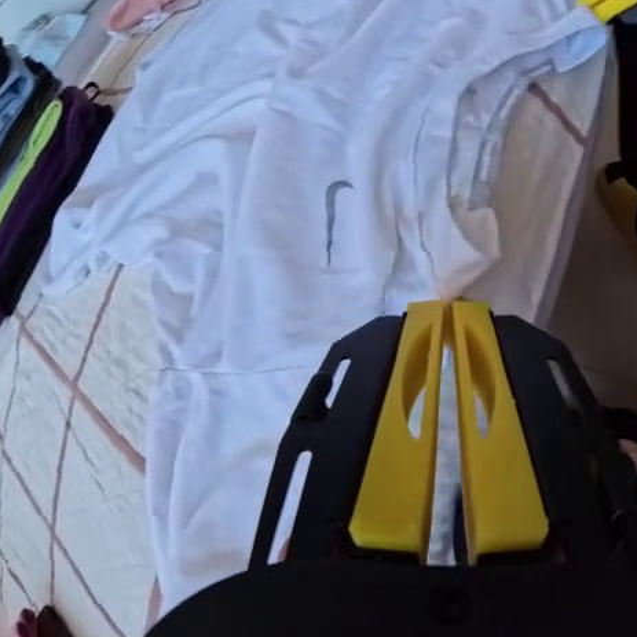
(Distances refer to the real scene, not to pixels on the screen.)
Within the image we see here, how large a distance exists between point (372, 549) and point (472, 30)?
32.8cm

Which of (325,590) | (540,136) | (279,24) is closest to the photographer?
(325,590)

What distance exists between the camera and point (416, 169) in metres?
0.213

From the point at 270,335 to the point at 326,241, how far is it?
0.213 feet

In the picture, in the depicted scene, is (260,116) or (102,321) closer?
(260,116)

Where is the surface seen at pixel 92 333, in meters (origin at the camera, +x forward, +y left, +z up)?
(0.360, 0.225, -0.015)

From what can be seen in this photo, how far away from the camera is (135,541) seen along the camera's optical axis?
272 millimetres

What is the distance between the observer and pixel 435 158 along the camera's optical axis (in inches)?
8.24

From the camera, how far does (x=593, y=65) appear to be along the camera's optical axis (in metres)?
0.231

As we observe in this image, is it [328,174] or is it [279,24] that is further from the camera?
[279,24]

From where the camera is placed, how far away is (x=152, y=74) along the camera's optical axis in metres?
0.430

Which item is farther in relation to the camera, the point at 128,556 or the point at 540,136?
the point at 128,556

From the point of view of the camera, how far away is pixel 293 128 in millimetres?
264

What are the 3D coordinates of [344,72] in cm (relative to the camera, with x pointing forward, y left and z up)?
(26.6, -1.0, 19.0)

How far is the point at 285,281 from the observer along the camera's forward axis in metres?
0.234

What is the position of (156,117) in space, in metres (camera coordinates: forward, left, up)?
(0.407, 0.202, 0.224)

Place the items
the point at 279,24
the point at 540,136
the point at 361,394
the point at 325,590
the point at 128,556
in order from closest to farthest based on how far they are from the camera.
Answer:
the point at 325,590 → the point at 361,394 → the point at 540,136 → the point at 128,556 → the point at 279,24

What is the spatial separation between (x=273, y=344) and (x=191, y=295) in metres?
0.092

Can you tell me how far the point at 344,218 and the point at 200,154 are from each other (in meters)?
0.173

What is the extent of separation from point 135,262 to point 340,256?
0.208m

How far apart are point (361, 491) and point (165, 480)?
23.0 centimetres

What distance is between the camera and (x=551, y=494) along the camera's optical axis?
58 millimetres

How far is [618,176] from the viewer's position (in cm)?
59.2
